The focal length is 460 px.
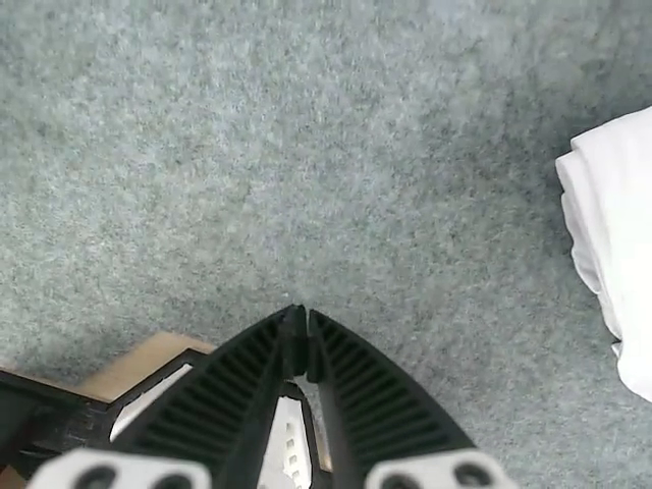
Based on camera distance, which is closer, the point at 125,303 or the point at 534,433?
the point at 125,303

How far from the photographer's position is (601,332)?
24.3 centimetres

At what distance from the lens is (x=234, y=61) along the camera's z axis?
0.627 feet

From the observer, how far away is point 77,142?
0.202 m

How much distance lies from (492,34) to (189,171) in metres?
0.142

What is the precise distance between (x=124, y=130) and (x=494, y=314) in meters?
0.196

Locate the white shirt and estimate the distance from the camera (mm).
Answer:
(611,234), 195 mm

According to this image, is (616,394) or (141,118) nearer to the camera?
(141,118)

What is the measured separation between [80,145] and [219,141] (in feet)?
0.198

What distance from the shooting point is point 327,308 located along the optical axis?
234 mm

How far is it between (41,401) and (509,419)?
258mm

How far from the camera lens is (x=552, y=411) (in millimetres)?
260

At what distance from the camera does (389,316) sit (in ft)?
0.773

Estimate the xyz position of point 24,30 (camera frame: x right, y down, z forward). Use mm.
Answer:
(-126, -87, 185)

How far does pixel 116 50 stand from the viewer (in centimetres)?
18.9

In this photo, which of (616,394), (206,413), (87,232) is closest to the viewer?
(206,413)

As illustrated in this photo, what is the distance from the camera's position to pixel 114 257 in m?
0.221

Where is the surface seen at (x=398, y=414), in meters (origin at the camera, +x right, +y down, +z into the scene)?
(0.012, 0.033, 0.091)
